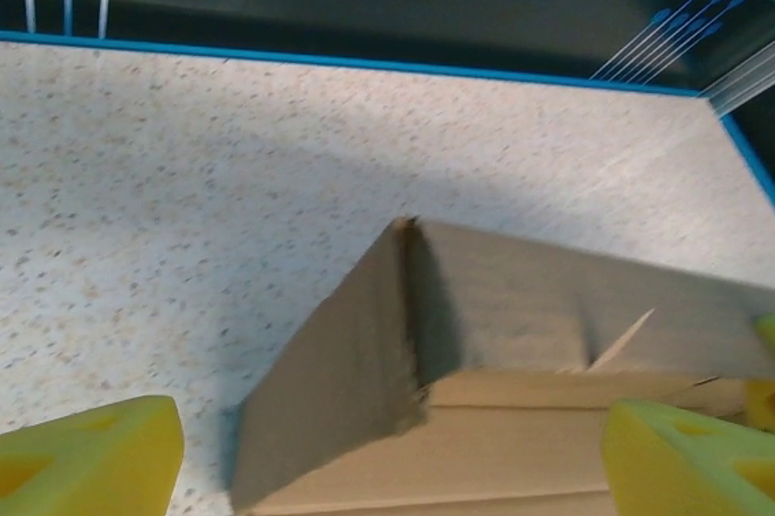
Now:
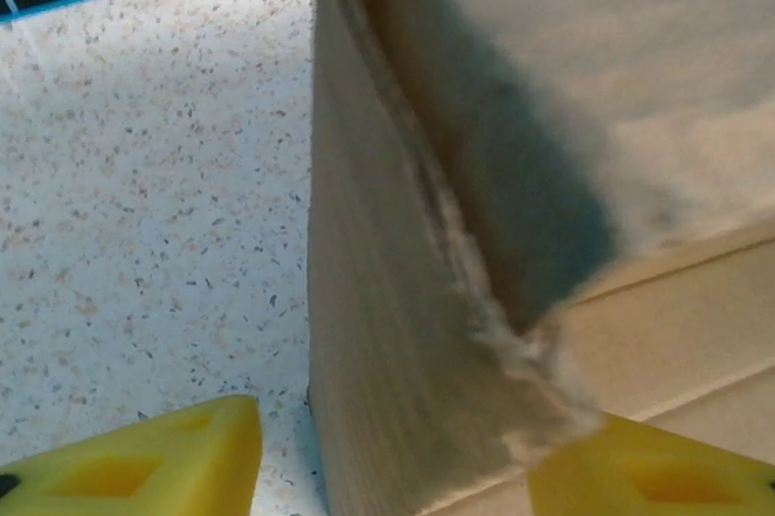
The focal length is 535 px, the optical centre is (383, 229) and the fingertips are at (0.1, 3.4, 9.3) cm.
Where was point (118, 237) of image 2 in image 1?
[129, 247]
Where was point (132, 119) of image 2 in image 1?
[166, 160]
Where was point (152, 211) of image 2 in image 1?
[159, 236]
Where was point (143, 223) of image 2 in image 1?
[150, 243]
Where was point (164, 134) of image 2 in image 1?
[186, 181]
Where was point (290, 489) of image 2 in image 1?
[193, 470]
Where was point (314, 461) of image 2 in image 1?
[217, 456]
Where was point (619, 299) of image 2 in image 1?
[463, 413]
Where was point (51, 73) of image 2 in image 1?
[117, 102]
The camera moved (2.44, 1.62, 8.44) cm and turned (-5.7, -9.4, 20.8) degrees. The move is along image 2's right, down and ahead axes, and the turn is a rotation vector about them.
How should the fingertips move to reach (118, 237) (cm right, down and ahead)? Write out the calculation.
In image 1: (129, 247)
Lens distortion: small
With the camera's turn undone = (129, 247) rotated by (5.7, 9.4, -20.8) degrees = (241, 264)
Disparity in x = 241 - 118 = 123 px
Pixels from centre = 241 - 383 = -142 px
Depth = (focal length * move right - pixels from centre * move ahead) / disparity = (535 * 2.44 - (-142) * 8.44) / 123 = (1305.4 - (-1198.48)) / 123 = 2503.88 / 123 = 20.4 cm
Right of the camera = (x - centre x) * depth / focal length = (118 - 383) * 20.4 / 535 = -10.1 cm
Down from the camera = (y - centre y) * depth / focal length = (237 - 229) * 20.4 / 535 = 0.3 cm
From the fingertips = (right, down, depth) - fingertips = (-10.1, 0.3, 20.4) - (0.1, 3.4, 9.3) = (-10.2, -3.1, 11.1) cm
Would the fingertips close on that exact spot? no
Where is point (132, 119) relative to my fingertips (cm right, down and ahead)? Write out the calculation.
In image 1: (166, 160)
Lens distortion: small
With the camera's turn undone = (166, 160) rotated by (5.7, 9.4, -20.8) degrees = (240, 175)
Disparity in x = 240 - 132 = 108 px
Pixels from centre = 240 - 383 = -143 px
Depth = (focal length * move right - pixels from centre * move ahead) / disparity = (535 * 2.44 - (-143) * 8.44) / 108 = (1305.4 - (-1206.92)) / 108 = 2512.32 / 108 = 23.3 cm
Right of the camera = (x - centre x) * depth / focal length = (132 - 383) * 23.3 / 535 = -10.9 cm
Down from the camera = (y - centre y) * depth / focal length = (119 - 229) * 23.3 / 535 = -4.8 cm
From the fingertips = (right, down, depth) - fingertips = (-10.9, -4.8, 23.3) - (0.1, 3.4, 9.3) = (-11.0, -8.2, 14.0) cm
Would the fingertips close on that exact spot? no
